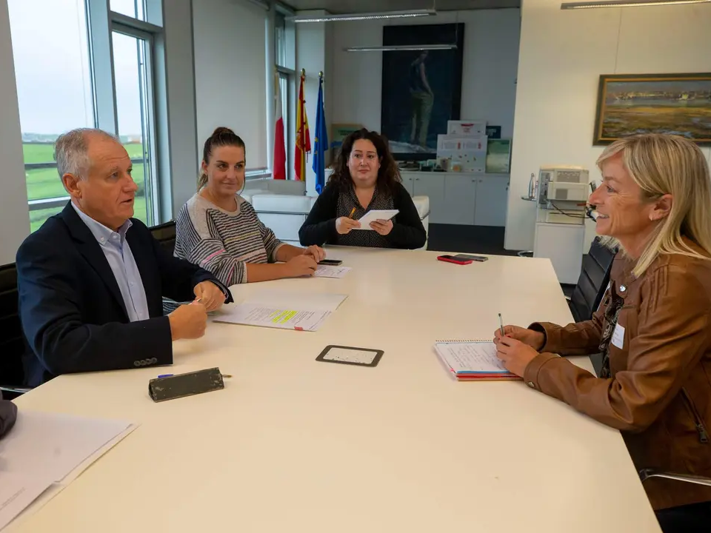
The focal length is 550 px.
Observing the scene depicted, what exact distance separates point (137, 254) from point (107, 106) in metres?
3.82

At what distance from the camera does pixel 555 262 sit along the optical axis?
5.34m

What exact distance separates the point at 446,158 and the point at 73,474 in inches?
344

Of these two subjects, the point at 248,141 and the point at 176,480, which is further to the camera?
the point at 248,141

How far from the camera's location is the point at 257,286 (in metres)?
2.18

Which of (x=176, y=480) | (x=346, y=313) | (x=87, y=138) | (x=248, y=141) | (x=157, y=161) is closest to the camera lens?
(x=176, y=480)

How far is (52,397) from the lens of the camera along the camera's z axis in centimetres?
120

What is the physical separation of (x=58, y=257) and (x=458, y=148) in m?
8.26

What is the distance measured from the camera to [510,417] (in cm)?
115

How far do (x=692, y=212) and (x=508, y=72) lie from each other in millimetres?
8208

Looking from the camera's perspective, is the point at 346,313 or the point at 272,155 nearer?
the point at 346,313

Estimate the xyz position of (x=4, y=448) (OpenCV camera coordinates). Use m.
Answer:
(-0.63, 0.33, 0.98)

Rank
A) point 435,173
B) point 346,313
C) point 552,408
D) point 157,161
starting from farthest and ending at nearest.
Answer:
point 435,173 → point 157,161 → point 346,313 → point 552,408

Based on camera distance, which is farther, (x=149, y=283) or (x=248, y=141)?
(x=248, y=141)

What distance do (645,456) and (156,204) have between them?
5.41m

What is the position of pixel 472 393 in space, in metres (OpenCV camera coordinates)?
(0.27, 0.29, 1.25)

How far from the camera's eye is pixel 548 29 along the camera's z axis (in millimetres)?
6195

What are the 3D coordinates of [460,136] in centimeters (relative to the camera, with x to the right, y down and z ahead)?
(172, -214, 903)

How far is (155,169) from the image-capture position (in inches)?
225

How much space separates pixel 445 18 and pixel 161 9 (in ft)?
16.1

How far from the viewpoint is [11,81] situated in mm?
3594

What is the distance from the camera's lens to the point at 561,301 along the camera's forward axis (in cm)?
202

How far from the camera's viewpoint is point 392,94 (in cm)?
927
